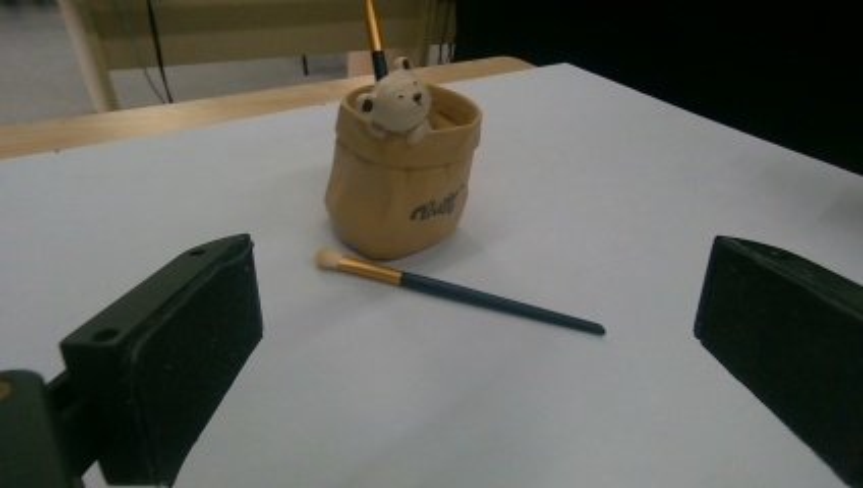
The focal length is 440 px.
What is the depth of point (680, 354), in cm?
22.7
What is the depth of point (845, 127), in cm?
71.1
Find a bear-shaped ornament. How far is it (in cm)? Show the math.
Location: (393, 106)
Opposite edges: (372, 134), (423, 84)
Apparent size = √((423 - 372)² + (134 - 84)²) = 71 px
Real size ≈ 3.2 cm
Distance = focal length · real size / apparent size = 440 · 3.2 / 71 = 19.8 cm
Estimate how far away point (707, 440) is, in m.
0.19
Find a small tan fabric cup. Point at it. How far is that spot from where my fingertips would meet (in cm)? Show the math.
Where the fingertips would meet: pixel (469, 251), depth ≈ 11.2 cm
Small tan fabric cup: pixel (397, 188), depth ≈ 22.1 cm
Forward = object depth - fingertip depth = 22.1 - 11.2 = 10.9 cm
Right of the fingertips ≈ -2.6 cm
Down from the fingertips ≈ -3.0 cm
Total distance = √(forward² + right² + down²) = √(10.9² + (-2.6)² + (-3.0)²) = 11.6 cm
